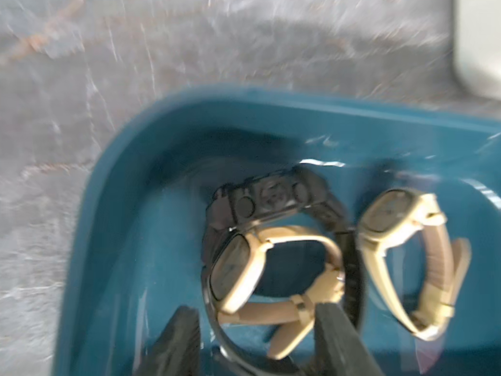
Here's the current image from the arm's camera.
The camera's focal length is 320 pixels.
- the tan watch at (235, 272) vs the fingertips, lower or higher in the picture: higher
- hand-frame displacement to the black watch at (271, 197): right: 1 centimeter, then up: 1 centimeter, then forward: 5 centimeters
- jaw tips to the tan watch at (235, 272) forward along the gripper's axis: 4 centimeters
